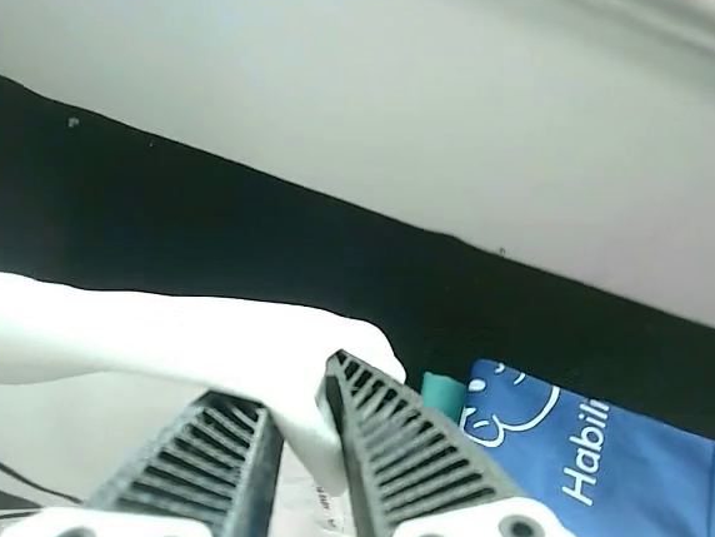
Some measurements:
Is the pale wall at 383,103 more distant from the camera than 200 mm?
Yes.
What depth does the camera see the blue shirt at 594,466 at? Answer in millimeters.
About 393 mm.
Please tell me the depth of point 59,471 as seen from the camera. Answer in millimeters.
About 332 mm.
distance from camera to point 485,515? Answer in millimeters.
About 79 mm.
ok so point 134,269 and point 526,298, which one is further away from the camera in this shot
Point 526,298.
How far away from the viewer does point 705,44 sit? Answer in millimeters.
About 395 mm.
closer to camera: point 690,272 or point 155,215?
Point 155,215.
